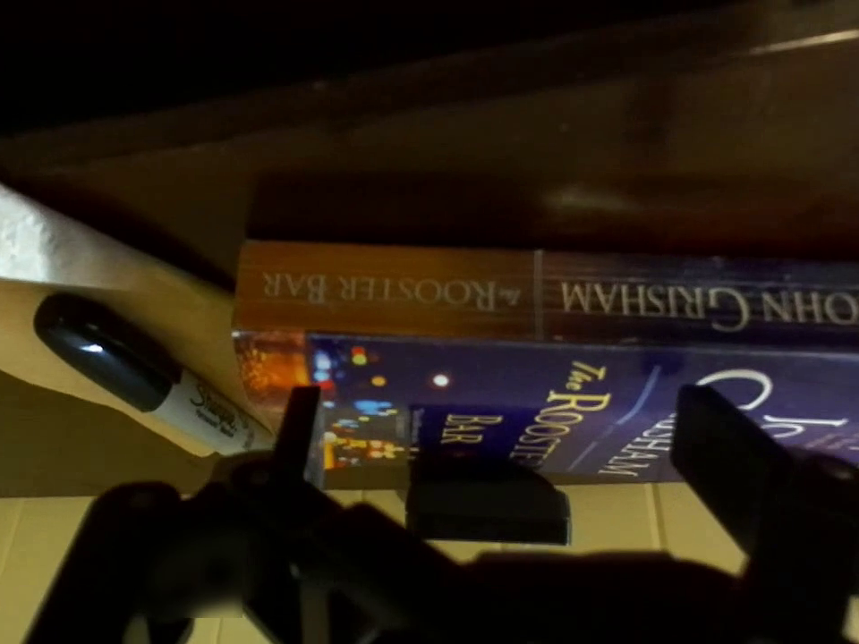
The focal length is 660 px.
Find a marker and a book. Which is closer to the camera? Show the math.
Marker: pixel (92, 338), depth ≈ 19.5 cm
Book: pixel (517, 356), depth ≈ 16.0 cm
Compare the depths: 16.0 < 19.5
Closer to the camera: book
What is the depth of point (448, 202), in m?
0.155
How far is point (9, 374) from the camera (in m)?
0.251
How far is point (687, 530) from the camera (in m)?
0.339
